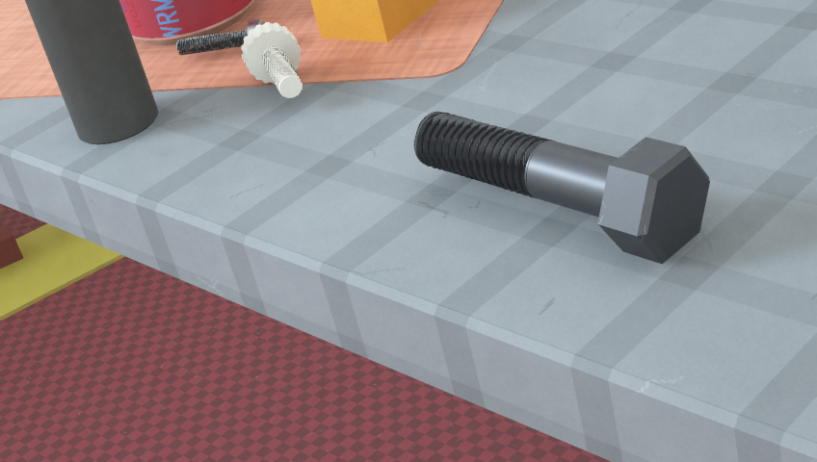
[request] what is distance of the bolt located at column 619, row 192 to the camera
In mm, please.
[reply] 325
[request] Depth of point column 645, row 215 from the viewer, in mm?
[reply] 321
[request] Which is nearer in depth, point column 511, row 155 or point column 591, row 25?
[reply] point column 511, row 155
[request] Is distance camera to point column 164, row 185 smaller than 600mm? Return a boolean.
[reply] true
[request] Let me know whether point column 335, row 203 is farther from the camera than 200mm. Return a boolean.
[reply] true
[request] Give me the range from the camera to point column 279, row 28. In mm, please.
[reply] 464
